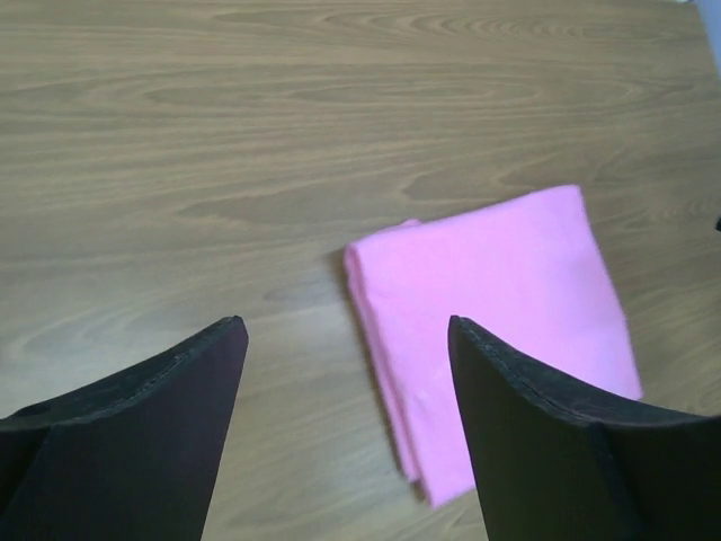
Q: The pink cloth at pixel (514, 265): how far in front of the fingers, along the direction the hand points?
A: 7.1 inches
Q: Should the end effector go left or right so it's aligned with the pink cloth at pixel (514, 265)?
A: Right
